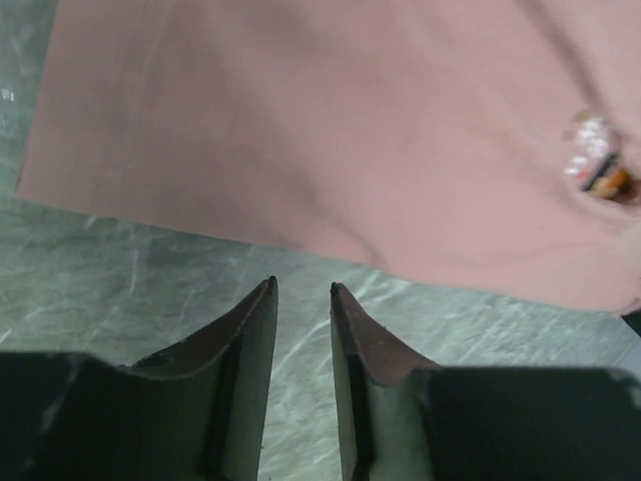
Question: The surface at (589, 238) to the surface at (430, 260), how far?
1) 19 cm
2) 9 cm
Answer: 1) 19 cm

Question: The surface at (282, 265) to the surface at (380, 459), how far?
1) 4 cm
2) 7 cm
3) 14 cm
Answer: 3) 14 cm

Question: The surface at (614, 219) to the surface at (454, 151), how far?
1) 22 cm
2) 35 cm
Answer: 1) 22 cm

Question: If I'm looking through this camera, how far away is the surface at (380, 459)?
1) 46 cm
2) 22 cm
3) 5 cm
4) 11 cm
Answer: 3) 5 cm

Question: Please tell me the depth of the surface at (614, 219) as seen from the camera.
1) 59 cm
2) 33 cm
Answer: 2) 33 cm

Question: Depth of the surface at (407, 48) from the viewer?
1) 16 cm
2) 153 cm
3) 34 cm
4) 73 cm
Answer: 1) 16 cm

